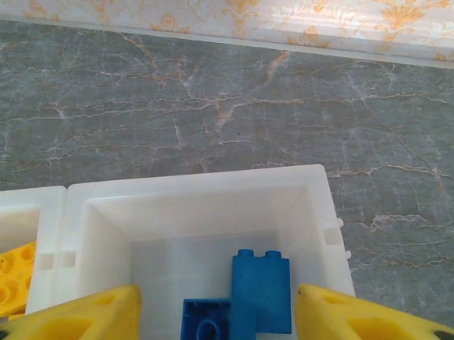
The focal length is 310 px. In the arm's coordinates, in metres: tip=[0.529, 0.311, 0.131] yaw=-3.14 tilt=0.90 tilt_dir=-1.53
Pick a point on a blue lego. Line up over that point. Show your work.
Blue lego: pixel (204, 321)
Where the gripper would land: (224, 311)
Error right in the image ≈ -0.009 m
Error up in the image ≈ -0.005 m
Image right, in the arm's axes = (cos(yaw), sin(yaw)) = (cos(-3.14), sin(-3.14)) = (-1.000, -0.002)
Image up, in the arm's axes = (-sin(yaw), cos(yaw)) = (0.002, -1.000)
Move = error right × image right + error up × image up = -0.009 × (-1.000, -0.002) + (-0.005) × (0.002, -1.000) = (0.009, 0.005) m
New position = tip + move = (0.529, 0.311) + (0.009, 0.005) = (0.538, 0.316) m
Distance to move = √(0.009² + 0.005²) = 0.010 m
Lined up already (within 0.02 m)? 0.010 < 0.02, so yes
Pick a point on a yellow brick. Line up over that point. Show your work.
Yellow brick: pixel (10, 268)
Where the gripper would land: (224, 311)
Error right in the image ≈ -0.114 m
Error up in the image ≈ 0.020 m
Image right, in the arm's axes = (cos(yaw), sin(yaw)) = (cos(-3.14), sin(-3.14)) = (-1.000, -0.002)
Image up, in the arm's axes = (-sin(yaw), cos(yaw)) = (0.002, -1.000)
Move = error right × image right + error up × image up = -0.114 × (-1.000, -0.002) + 0.020 × (0.002, -1.000) = (0.114, -0.020) m
New position = tip + move = (0.529, 0.311) + (0.114, -0.020) = (0.643, 0.291) m
Distance to move = √(0.114² + (-0.020)²) = 0.116 m
Lined up already (within 0.02 m)? 0.116 ≥ 0.02, so no
